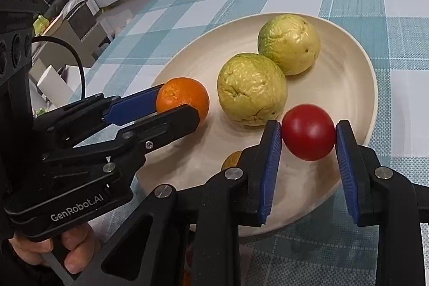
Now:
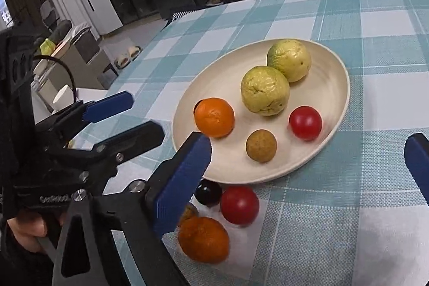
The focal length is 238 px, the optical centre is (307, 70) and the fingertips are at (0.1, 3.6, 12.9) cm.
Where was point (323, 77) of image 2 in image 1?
[335, 69]
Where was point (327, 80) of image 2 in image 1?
[341, 74]
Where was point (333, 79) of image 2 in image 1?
[350, 73]
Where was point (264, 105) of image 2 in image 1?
[248, 114]
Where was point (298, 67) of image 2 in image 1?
[301, 55]
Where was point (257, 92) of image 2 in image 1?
[238, 95]
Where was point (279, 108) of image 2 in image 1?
[270, 117]
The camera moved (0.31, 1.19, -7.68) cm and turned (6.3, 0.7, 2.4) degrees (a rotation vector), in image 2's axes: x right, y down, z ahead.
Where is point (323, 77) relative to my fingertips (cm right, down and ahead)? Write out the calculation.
Match in image 1: (335, 69)
Lens distortion: small
Corrected for the turn = (335, 69) rotated by (-6.3, -0.7, -2.4) degrees = (333, 94)
Parallax in y = 94 − 77 = 17 px
Pixels from centre = 94 − 70 = 24 px
Depth = (focal length × move down − pixels from centre × move ahead) / parallax = (238 × 1.19 − 24 × (-7.68)) / 17 = (283.22 − (-184.32)) / 17 = 467.54 / 17 = 27.5 cm
Right of the camera = (x − centre x) × depth / focal length = (323 − 307) × 27.5 / 238 = 1.8 cm
Down from the camera = (y − centre y) × depth / focal length = (77 − 70) × 27.5 / 238 = 0.8 cm
From the fingertips = (right, down, depth) − fingertips = (1.8, 0.8, 27.5) − (0.1, 3.6, 12.9) = (1.7, -2.8, 14.6) cm
Between the fingers? no
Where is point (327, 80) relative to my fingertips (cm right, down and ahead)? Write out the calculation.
Match in image 1: (341, 74)
Lens distortion: small
Corrected for the turn = (341, 74) rotated by (-6.3, -0.7, -2.4) degrees = (339, 99)
Parallax in y = 99 − 80 = 19 px
Pixels from centre = 99 − 70 = 29 px
Depth = (focal length × move down − pixels from centre × move ahead) / parallax = (238 × 1.19 − 29 × (-7.68)) / 19 = (283.22 − (-222.72)) / 19 = 505.94 / 19 = 26.6 cm
Right of the camera = (x − centre x) × depth / focal length = (327 − 307) × 26.6 / 238 = 2.2 cm
Down from the camera = (y − centre y) × depth / focal length = (80 − 70) × 26.6 / 238 = 1.1 cm
From the fingertips = (right, down, depth) − fingertips = (2.2, 1.1, 26.6) − (0.1, 3.6, 12.9) = (2.1, -2.5, 13.7) cm
Between the fingers? no
